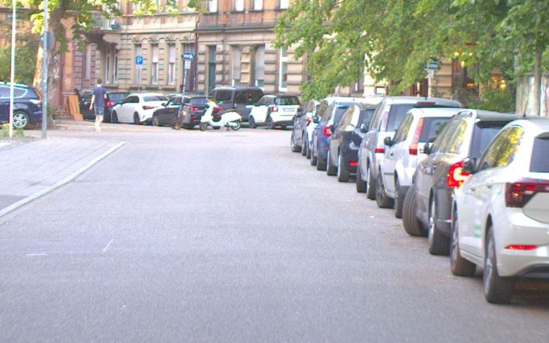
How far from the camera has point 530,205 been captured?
15514 mm

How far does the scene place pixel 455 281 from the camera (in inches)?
680

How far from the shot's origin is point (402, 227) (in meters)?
23.3

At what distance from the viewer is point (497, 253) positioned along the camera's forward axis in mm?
16102

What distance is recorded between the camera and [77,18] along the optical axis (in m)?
75.8

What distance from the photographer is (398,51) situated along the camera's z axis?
165ft

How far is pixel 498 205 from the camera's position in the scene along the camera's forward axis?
16296mm

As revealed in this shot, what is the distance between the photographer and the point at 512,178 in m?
16.2
